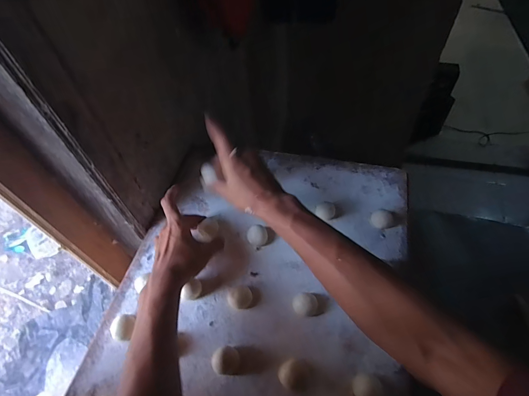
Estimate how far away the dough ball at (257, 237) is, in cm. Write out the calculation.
Endpoints: (257, 224), (257, 247)
Actual size ≈ 3.7 cm
Size in pixels = 247 − 224 = 23 px
Focal length ≈ 310 px
Distance from the camera = focal length × actual size ÷ size in pixels = 310 × 3.7 ÷ 23 = 49.9 cm
